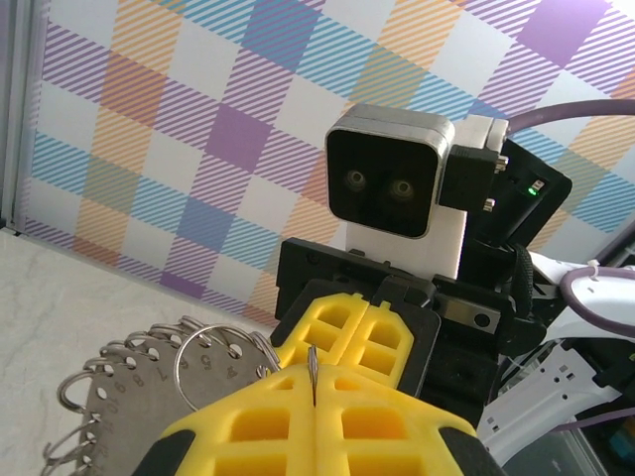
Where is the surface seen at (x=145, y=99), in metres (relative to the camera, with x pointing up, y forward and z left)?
(0.220, 0.609, 0.262)

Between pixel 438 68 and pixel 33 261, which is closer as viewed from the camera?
pixel 438 68

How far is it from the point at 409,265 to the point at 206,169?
55.1 cm

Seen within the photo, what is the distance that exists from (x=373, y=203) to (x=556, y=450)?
0.95 metres

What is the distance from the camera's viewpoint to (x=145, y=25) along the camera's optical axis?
55.7 cm

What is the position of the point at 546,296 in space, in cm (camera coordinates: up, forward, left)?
(-4.0, 27.1, -16.4)

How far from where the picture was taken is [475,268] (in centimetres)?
23.1

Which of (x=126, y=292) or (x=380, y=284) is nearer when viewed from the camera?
(x=380, y=284)

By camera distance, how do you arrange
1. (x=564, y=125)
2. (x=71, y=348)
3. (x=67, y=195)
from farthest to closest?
(x=67, y=195) → (x=564, y=125) → (x=71, y=348)

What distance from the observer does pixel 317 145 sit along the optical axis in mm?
634

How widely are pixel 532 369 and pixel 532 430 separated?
0.217 ft

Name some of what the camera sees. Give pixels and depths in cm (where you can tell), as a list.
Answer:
- keyring (179, 369)
- checked wall (179, 109): 61.5 cm

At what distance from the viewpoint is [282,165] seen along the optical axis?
2.143ft

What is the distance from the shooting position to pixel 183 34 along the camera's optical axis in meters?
0.56

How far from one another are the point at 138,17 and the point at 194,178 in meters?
0.25

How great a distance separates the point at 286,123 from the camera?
61.9 centimetres

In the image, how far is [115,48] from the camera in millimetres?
573

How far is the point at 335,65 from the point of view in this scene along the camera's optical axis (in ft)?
1.88
